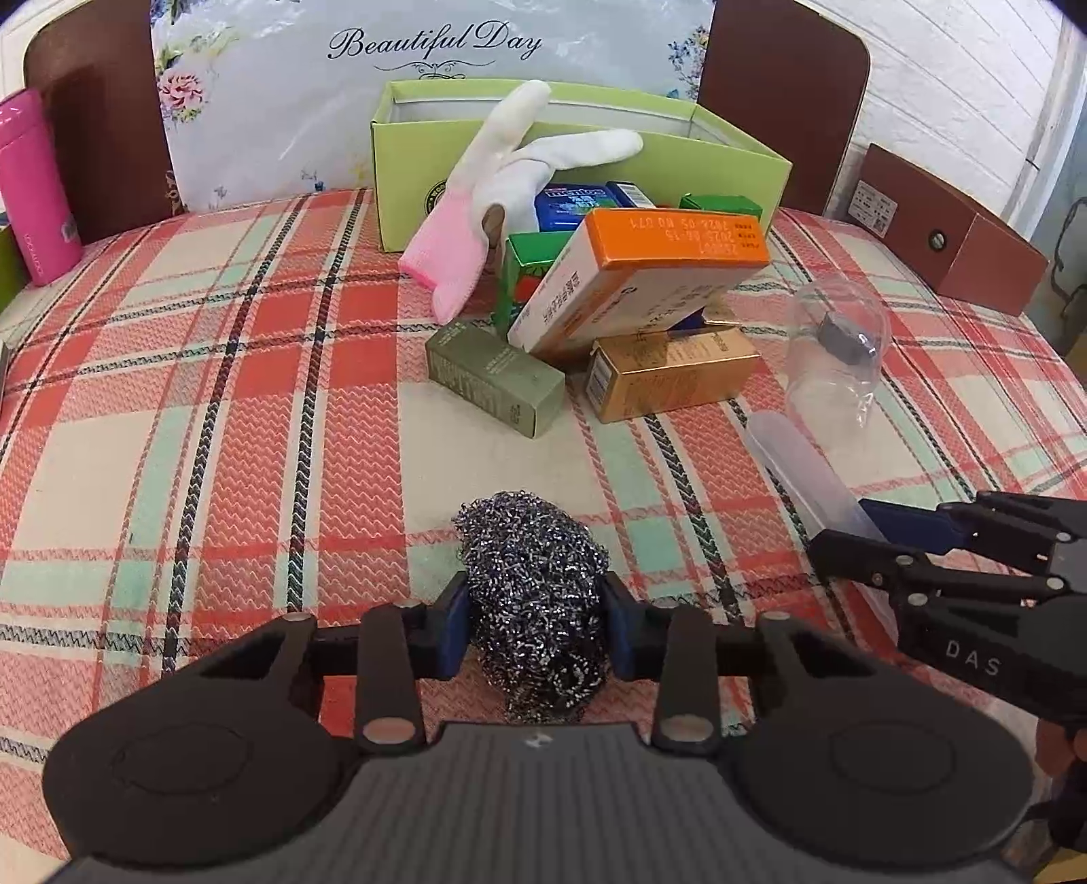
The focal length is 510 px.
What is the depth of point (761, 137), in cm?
40.3
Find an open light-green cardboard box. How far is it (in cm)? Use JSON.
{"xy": [420, 177], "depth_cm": 25.3}
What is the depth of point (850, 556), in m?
0.164
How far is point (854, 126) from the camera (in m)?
0.392
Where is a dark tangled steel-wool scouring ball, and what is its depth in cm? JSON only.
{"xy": [537, 600], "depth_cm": 12.7}
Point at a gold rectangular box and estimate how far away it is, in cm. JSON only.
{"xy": [668, 370], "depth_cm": 20.8}
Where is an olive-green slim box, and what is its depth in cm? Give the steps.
Position in the image: (496, 373)
Endpoints: (432, 336), (559, 413)
Size in the image = √((559 − 432)² + (413 − 336)²) = 149 px
Physical size ≈ 6.5 cm
Distance = focal length × physical size / size in the image = 510 × 6.5 / 149 = 22.2 cm
